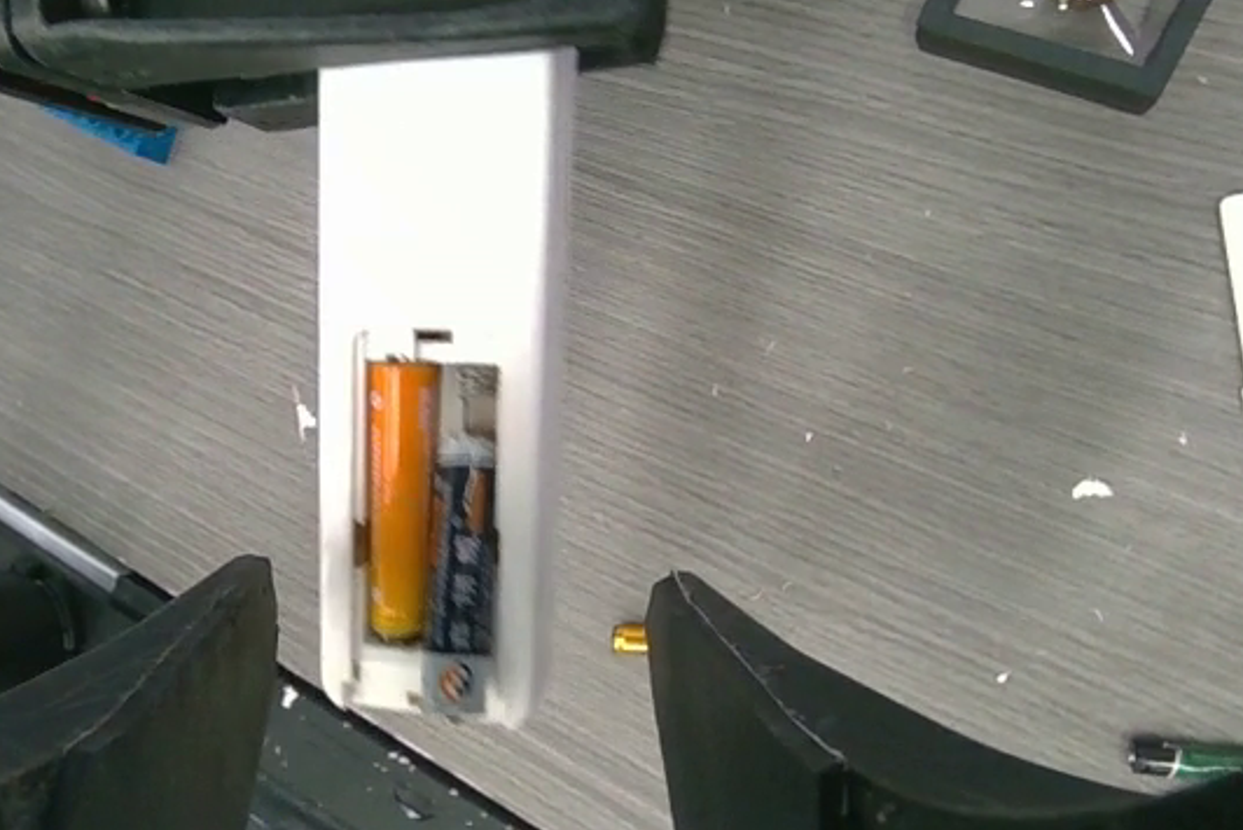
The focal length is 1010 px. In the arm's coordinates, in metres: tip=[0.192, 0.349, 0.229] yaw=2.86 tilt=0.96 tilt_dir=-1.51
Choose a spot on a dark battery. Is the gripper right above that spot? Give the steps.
Dark battery: at (463, 468)
Where the gripper would land: (474, 588)
Offset right in the picture ~ -0.001 m
Offset up in the picture ~ 0.018 m
Picture right, in the arm's axes = (cos(yaw), sin(yaw)) = (cos(2.86), sin(2.86)) = (-0.961, 0.278)
Picture up, in the arm's axes = (-sin(yaw), cos(yaw)) = (-0.278, -0.961)
Move = offset right * picture right + offset up * picture up = -0.001 * (-0.961, 0.278) + 0.018 * (-0.278, -0.961) = (-0.004, -0.018) m
Goal = tip + move = (0.192, 0.349) + (-0.004, -0.018) = (0.188, 0.331) m
Length of the move = sqrt((-0.004)**2 + (-0.018)**2) = 0.018 m
Lined up (within 0.02 m)? 0.018 < 0.02, so yes
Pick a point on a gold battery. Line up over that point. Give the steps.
Gold battery: at (403, 382)
Where the gripper would land: (474, 588)
Offset right in the picture ~ -0.009 m
Offset up in the picture ~ 0.032 m
Picture right, in the arm's axes = (cos(yaw), sin(yaw)) = (cos(2.86), sin(2.86)) = (-0.961, 0.278)
Picture up, in the arm's axes = (-sin(yaw), cos(yaw)) = (-0.278, -0.961)
Move = offset right * picture right + offset up * picture up = -0.009 * (-0.961, 0.278) + 0.032 * (-0.278, -0.961) = (0.000, -0.033) m
Goal = tip + move = (0.192, 0.349) + (0.000, -0.033) = (0.192, 0.316) m
Length of the move = sqrt(0.000**2 + (-0.033)**2) = 0.033 m
Already lined up (within 0.02 m)? 0.033 >= 0.02, so no
